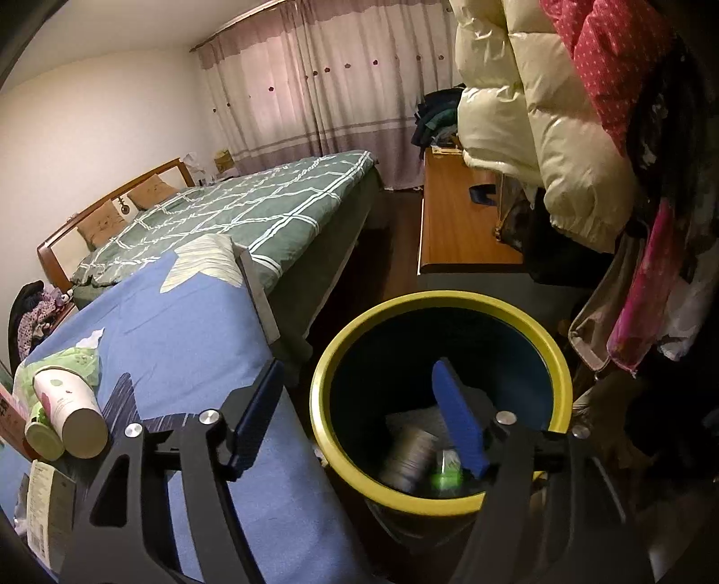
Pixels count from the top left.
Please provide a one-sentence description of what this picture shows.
The picture shows a bedroom seen from between dark gripper fingers, with a bed, a blue-covered surface holding several items, a round bin and clothes hanging on the right.
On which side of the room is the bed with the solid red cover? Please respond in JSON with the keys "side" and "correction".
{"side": "left", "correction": "The bed cover is not solid red; it is green with white crossing lines."}
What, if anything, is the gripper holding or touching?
The gripper does not appear to be holding anything.
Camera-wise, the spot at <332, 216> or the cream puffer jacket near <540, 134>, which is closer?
cream puffer jacket near <540, 134>
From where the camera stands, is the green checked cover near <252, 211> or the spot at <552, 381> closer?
spot at <552, 381>
